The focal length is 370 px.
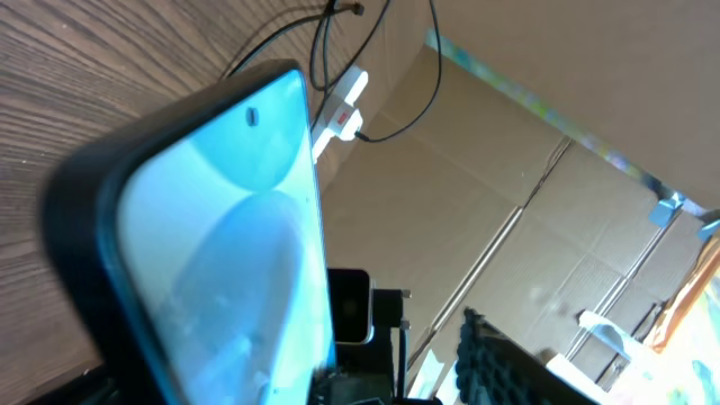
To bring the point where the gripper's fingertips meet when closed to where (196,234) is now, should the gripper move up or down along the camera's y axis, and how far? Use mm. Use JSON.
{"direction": "up", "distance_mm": 29}

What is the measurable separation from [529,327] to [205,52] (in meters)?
0.956

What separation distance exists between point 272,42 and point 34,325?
0.988 ft

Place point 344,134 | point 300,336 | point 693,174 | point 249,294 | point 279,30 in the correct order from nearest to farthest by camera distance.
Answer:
point 249,294
point 300,336
point 279,30
point 344,134
point 693,174

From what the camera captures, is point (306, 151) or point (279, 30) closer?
point (306, 151)

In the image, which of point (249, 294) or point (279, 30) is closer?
point (249, 294)

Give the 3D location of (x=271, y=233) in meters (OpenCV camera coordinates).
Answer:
(-0.019, 0.006, 0.077)

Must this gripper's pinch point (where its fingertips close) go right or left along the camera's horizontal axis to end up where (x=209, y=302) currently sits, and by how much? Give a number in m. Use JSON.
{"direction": "left", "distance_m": 0.021}

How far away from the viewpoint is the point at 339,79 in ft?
1.780

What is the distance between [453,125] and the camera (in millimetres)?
944

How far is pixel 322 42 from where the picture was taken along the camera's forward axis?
1.382 feet

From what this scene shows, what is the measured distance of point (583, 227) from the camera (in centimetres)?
90.9

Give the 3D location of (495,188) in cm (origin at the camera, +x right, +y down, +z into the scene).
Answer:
(34.2, -3.8, 93.3)

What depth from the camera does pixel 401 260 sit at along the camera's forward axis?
3.135 ft

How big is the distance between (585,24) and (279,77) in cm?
67.8

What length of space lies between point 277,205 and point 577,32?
2.322ft

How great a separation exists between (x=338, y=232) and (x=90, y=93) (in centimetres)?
78.6

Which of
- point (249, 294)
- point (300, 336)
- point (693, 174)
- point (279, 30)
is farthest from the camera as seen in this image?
point (693, 174)

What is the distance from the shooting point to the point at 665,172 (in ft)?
2.611

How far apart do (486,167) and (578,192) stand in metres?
0.234

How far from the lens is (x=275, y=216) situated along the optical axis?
0.079 m

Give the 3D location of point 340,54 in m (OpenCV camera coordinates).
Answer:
(-0.028, -0.198, 0.487)

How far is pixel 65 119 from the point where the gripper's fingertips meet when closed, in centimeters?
21.0

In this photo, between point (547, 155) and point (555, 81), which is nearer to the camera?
point (555, 81)

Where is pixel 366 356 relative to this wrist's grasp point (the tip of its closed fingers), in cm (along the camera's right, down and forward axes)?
(0.4, 5.2, 11.0)

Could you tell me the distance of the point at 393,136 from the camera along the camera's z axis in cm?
96.1

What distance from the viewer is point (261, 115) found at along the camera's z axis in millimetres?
70
